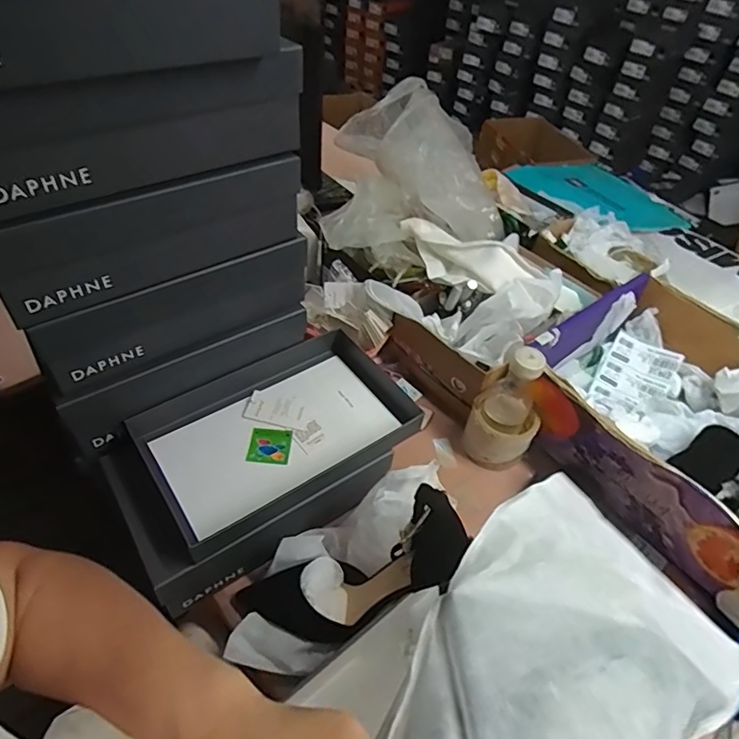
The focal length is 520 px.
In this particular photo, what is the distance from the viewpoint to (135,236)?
1.495ft

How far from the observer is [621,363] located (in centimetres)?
84.1

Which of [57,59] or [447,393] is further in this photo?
[447,393]

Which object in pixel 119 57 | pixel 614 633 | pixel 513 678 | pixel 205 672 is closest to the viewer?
pixel 205 672

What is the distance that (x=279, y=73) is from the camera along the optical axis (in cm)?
45.5

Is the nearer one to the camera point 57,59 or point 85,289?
point 57,59

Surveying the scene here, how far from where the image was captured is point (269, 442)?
2.038 feet

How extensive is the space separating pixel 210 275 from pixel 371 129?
1.762 feet

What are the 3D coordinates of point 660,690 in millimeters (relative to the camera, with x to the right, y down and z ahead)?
(191, 211, 352)

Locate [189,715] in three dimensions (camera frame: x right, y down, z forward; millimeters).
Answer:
(-90, 172, 259)

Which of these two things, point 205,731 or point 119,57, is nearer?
point 205,731

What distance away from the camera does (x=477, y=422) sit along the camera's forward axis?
695 mm

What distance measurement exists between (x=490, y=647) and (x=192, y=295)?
0.417 m

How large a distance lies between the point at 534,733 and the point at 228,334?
474mm

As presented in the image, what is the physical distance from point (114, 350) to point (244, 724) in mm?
384

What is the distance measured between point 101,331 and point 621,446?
1.968 ft

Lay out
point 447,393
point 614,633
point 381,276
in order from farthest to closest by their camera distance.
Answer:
point 381,276, point 447,393, point 614,633

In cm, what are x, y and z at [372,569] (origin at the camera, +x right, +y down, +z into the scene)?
(0.3, 22.2, 58.3)

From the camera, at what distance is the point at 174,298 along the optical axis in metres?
0.526

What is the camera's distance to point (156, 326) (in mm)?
534

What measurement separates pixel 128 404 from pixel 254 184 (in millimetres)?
283

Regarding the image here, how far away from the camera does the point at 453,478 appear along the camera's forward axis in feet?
2.347

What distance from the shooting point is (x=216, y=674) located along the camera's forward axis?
0.280m
